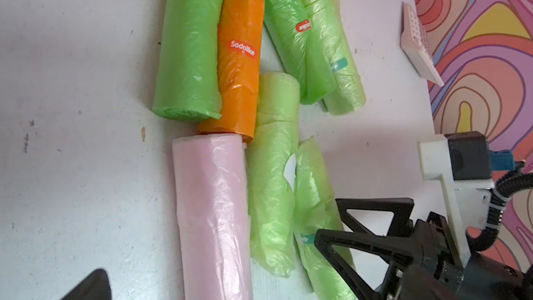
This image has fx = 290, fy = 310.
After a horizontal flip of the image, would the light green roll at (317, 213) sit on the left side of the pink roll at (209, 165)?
yes
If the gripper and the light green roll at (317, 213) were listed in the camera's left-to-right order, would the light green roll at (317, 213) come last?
yes
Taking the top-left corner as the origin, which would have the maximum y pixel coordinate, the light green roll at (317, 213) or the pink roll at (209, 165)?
the light green roll
